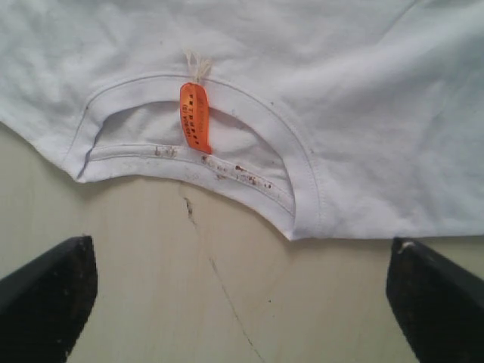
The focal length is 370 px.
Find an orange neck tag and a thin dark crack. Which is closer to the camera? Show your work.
Orange neck tag: pixel (193, 100), depth ≈ 24.9 cm
Thin dark crack: pixel (212, 262), depth ≈ 28.5 cm
Compare the depths: 24.9 < 28.5
Closer to the camera: orange neck tag
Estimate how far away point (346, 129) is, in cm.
23.9
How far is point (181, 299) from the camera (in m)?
0.298
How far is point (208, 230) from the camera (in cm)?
28.1
